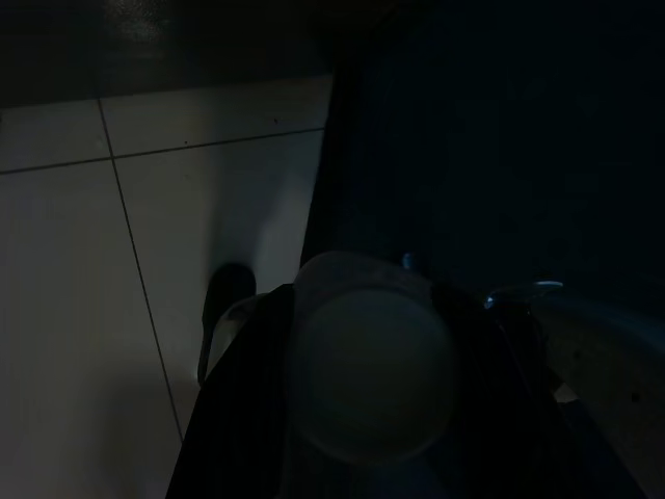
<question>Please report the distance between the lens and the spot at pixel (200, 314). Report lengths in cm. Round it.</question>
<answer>61</answer>
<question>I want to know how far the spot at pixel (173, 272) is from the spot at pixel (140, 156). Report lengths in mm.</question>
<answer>164</answer>
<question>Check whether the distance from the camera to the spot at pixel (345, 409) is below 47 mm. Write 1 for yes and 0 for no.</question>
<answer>0</answer>
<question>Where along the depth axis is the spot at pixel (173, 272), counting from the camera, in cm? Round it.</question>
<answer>59</answer>
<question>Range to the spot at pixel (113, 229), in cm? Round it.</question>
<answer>56</answer>
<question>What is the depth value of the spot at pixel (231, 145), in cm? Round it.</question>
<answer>58</answer>
